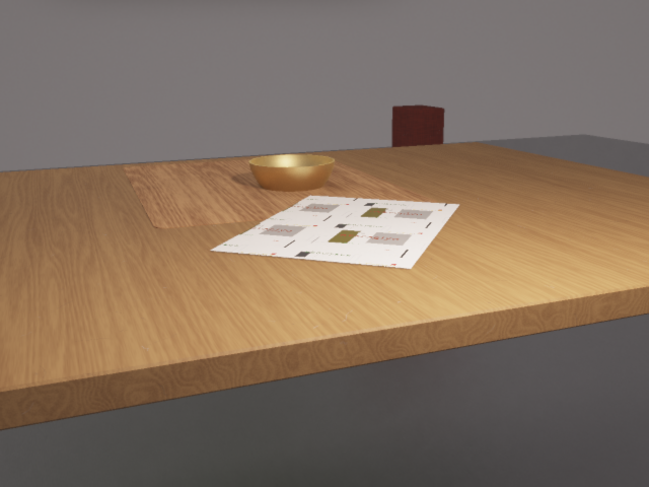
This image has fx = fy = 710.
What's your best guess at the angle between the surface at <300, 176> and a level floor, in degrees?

70 deg

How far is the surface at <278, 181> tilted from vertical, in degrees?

27 deg

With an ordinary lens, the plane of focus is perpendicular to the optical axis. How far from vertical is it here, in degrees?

15 deg

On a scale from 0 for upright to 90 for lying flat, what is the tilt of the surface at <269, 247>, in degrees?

90 deg

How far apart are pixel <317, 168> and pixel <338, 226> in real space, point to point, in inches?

9 in

